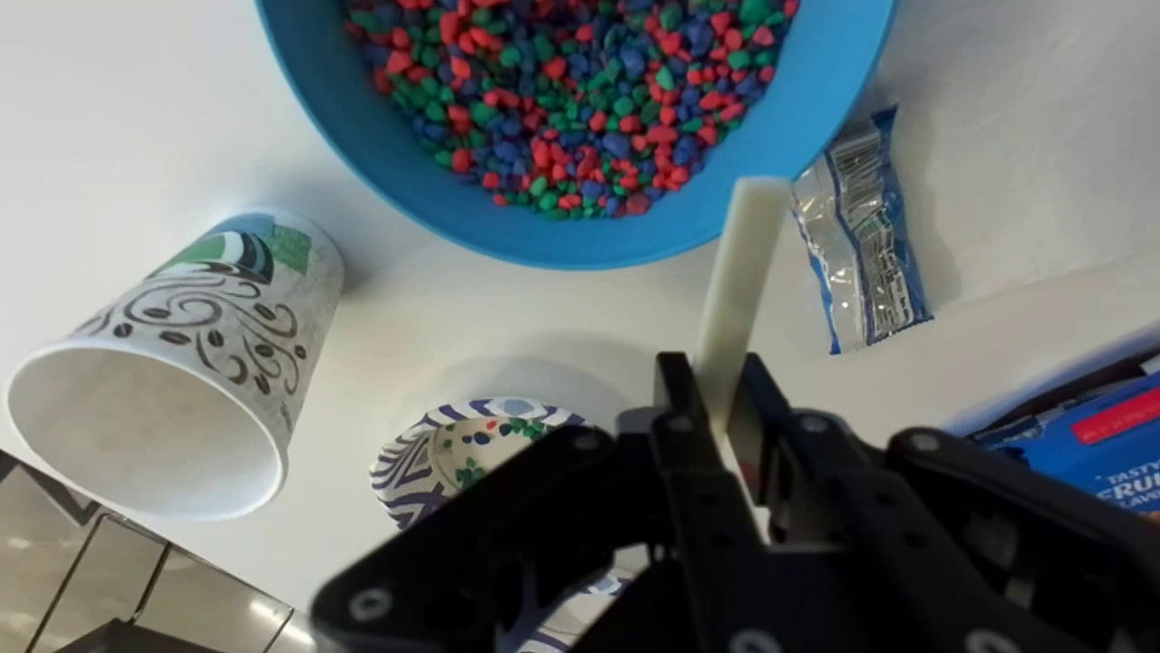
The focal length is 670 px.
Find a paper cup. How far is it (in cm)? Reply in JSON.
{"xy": [155, 402], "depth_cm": 27.1}
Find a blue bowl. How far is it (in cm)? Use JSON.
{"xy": [839, 28], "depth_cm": 19.9}
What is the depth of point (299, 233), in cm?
28.9
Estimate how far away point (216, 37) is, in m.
0.253
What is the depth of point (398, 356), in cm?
35.1
